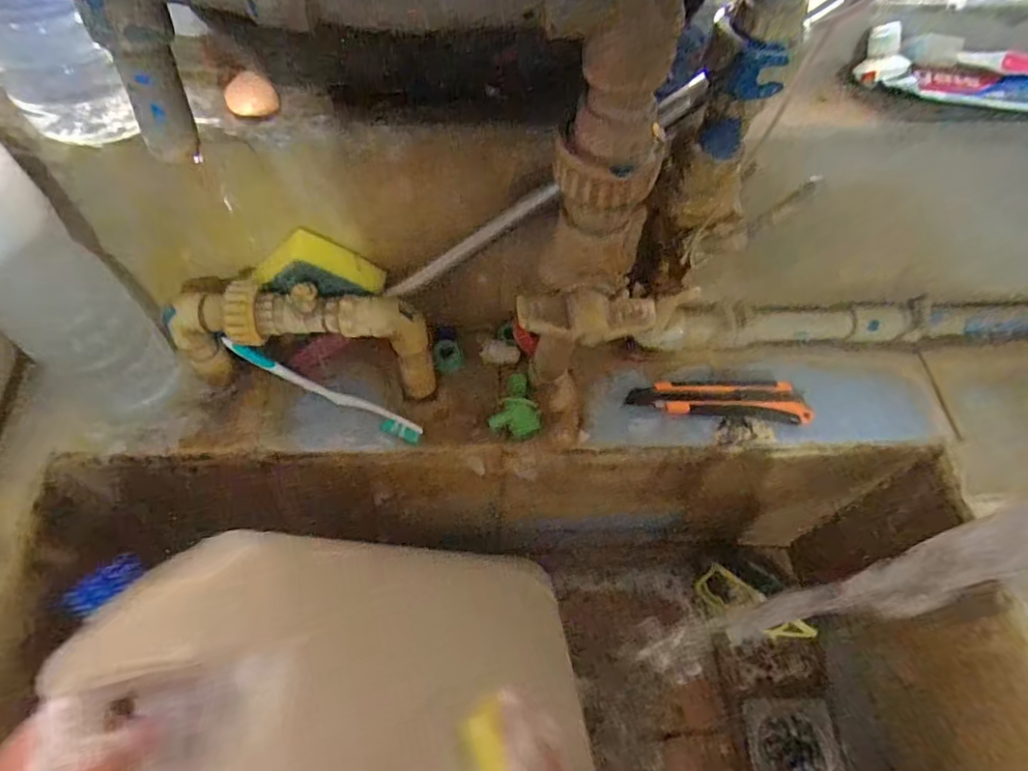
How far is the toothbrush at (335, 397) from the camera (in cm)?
46.5
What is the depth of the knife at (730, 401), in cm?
49.5
